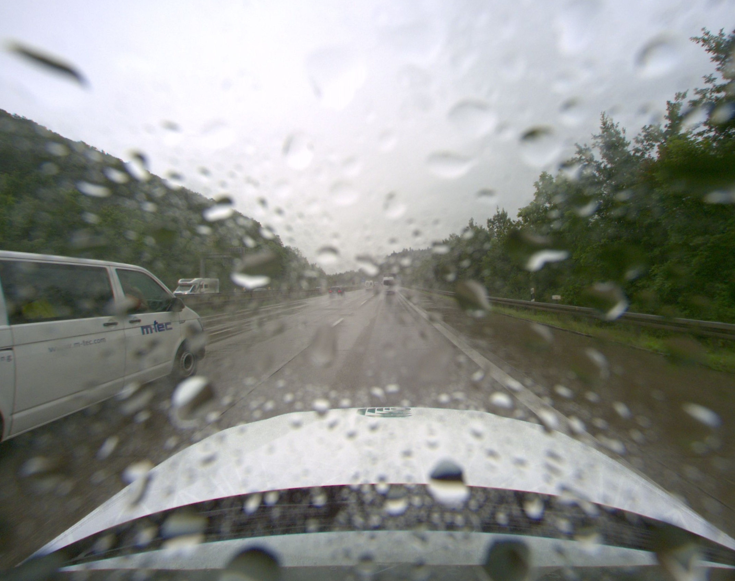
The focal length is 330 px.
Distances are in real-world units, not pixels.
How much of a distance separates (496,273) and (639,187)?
61.2 feet

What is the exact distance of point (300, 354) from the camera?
7.43m

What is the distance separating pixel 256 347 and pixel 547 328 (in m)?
9.24

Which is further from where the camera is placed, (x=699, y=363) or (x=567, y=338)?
(x=567, y=338)

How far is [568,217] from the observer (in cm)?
1768

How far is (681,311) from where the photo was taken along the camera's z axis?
10876mm

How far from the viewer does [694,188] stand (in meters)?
10.3

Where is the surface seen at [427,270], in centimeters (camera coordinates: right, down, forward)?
(1463, -467, 7907)

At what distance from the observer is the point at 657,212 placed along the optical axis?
46.0 feet

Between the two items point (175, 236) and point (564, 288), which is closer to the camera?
point (564, 288)

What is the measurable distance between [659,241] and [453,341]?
542 inches

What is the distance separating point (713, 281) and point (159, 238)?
2655 inches

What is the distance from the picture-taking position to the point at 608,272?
15.4 m

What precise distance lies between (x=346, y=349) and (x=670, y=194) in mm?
12326

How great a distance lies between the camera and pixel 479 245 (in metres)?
35.9

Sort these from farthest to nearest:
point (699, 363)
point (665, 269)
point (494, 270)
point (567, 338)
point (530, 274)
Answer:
point (494, 270), point (530, 274), point (665, 269), point (567, 338), point (699, 363)

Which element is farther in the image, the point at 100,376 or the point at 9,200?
the point at 9,200

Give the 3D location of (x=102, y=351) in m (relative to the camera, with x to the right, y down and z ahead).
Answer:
(-2.98, 0.67, 3.89)

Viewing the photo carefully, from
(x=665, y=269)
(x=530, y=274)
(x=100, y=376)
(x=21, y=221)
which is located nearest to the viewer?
(x=100, y=376)

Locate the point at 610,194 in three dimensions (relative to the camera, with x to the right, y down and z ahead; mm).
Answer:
(12707, -4934, 16759)

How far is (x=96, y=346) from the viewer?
12.5ft

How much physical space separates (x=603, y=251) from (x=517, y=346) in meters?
14.7

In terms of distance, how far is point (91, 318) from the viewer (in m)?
3.77
